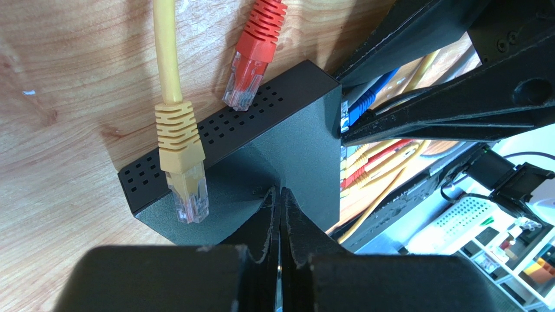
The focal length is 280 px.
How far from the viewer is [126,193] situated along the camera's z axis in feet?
0.36

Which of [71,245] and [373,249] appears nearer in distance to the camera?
[71,245]

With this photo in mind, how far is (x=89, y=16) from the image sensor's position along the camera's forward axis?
7.8 cm

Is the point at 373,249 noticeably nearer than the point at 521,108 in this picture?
No

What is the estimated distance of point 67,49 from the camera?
8.0 centimetres

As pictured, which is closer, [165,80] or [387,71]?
[165,80]

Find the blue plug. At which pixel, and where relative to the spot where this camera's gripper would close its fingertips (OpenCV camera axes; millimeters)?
(357, 112), offset (41, -44, 2)

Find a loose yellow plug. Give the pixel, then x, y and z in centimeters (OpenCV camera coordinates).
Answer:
[186, 176], at (-3.2, 0.6, 9.4)

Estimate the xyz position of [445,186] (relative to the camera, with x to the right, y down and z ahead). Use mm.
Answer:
(307, 53, 524)

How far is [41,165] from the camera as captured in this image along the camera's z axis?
0.10 meters

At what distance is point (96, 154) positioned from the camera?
0.350ft

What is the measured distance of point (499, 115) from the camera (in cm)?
11.6

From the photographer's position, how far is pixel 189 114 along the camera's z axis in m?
0.09

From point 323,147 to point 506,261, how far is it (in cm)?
460.5

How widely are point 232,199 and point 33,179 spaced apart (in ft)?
0.24

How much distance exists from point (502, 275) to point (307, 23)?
15.043 ft

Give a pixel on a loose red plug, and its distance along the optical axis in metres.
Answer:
(250, 72), 0.111 metres

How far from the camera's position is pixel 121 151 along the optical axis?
111 mm

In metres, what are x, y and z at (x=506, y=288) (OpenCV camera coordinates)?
(2.763, 1.600, 3.422)
